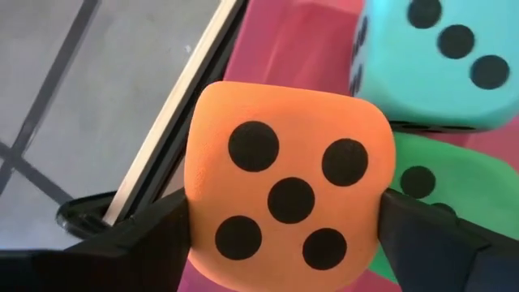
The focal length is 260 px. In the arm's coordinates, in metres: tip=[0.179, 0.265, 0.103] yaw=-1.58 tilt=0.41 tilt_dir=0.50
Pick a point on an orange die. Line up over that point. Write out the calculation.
Orange die: pixel (283, 199)
Going straight down, the gripper lands at: (285, 194)
Gap right in the image ≈ 0.001 m
Gap up in the image ≈ 0.001 m
Image right, in the arm's axes = (cos(yaw), sin(yaw)) = (cos(-1.58), sin(-1.58)) = (-0.009, -1.000)
Image up, in the arm's axes = (-sin(yaw), cos(yaw)) = (1.000, -0.009)
Move = gap right * image right + gap up * image up = 0.001 * (-0.009, -1.000) + 0.001 * (1.000, -0.009) = (0.001, -0.001) m
Target = tip + move = (0.179, 0.265) + (0.001, -0.001) = (0.180, 0.264) m
Distance to move = sqrt(0.001^2 + (-0.001)^2) = 0.001 m
Already lined up (within 0.02 m)? 0.001 < 0.02, so yes
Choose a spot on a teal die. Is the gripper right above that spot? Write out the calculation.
Teal die: pixel (435, 60)
Going straight down, the gripper lands at: (285, 194)
Gap right in the image ≈ 0.071 m
Gap up in the image ≈ 0.064 m
Image right, in the arm's axes = (cos(yaw), sin(yaw)) = (cos(-1.58), sin(-1.58)) = (-0.009, -1.000)
Image up, in the arm's axes = (-sin(yaw), cos(yaw)) = (1.000, -0.009)
Move = gap right * image right + gap up * image up = 0.071 * (-0.009, -1.000) + 0.064 * (1.000, -0.009) = (0.063, -0.072) m
Target = tip + move = (0.179, 0.265) + (0.063, -0.072) = (0.242, 0.193) m
Distance to move = sqrt(0.063^2 + (-0.072)^2) = 0.096 m
Lined up (within 0.02 m)? 0.096 >= 0.02, so no
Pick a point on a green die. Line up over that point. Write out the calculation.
Green die: pixel (439, 191)
Going straight down, the gripper lands at: (285, 194)
Gap right in the image ≈ 0.073 m
Gap up in the image ≈ -0.002 m
Image right, in the arm's axes = (cos(yaw), sin(yaw)) = (cos(-1.58), sin(-1.58)) = (-0.009, -1.000)
Image up, in the arm's axes = (-sin(yaw), cos(yaw)) = (1.000, -0.009)
Move = gap right * image right + gap up * image up = 0.073 * (-0.009, -1.000) + (-0.002) * (1.000, -0.009) = (-0.003, -0.073) m
Target = tip + move = (0.179, 0.265) + (-0.003, -0.073) = (0.176, 0.192) m
Distance to move = sqrt((-0.003)^2 + (-0.073)^2) = 0.073 m
Already lined up (within 0.02 m)? 0.073 >= 0.02, so no
